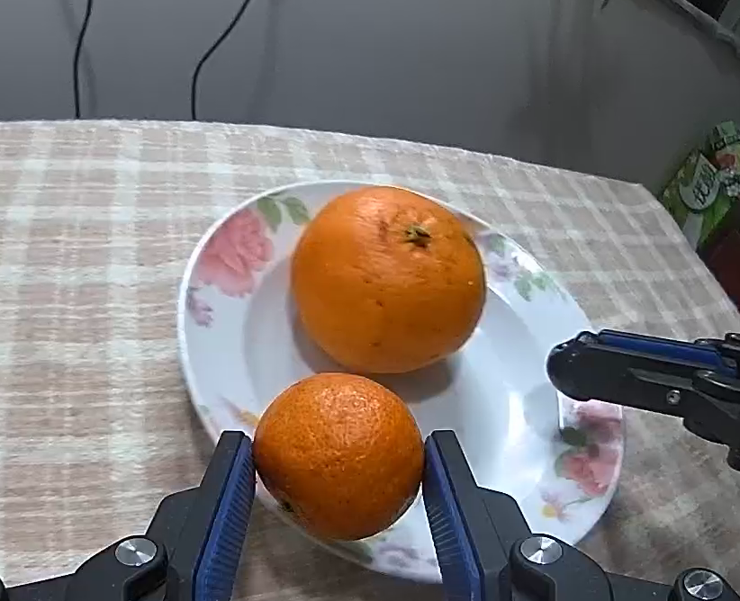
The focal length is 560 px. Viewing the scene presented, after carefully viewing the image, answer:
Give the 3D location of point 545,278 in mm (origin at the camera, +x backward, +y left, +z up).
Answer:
(-256, -84, 11)

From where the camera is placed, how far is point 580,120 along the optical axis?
0.658 metres

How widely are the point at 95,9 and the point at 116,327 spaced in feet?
1.090

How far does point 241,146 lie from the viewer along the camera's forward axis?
300mm

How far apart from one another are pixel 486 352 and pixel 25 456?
0.191m

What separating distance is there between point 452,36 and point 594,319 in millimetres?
346

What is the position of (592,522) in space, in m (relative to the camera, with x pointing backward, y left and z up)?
(-0.167, -0.076, -0.075)

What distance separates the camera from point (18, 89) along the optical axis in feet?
1.279

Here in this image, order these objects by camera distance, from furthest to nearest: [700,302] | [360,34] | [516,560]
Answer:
[360,34]
[700,302]
[516,560]

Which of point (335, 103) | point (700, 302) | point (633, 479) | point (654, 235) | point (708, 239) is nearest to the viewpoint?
point (633, 479)

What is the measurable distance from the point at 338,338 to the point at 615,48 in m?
0.593

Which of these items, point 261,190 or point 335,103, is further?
point 335,103

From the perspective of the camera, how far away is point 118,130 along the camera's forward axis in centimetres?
27.2

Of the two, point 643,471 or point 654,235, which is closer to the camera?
point 643,471

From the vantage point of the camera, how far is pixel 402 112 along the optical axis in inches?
22.28

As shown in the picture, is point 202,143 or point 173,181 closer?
point 173,181

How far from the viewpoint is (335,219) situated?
7.53 inches

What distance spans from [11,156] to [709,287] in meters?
0.502

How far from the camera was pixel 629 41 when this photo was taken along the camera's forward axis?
1.890 ft

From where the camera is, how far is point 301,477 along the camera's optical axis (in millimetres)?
106

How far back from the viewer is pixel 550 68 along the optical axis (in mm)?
580

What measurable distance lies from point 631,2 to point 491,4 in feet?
0.640

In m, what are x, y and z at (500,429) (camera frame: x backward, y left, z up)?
(-0.219, -0.054, -0.053)
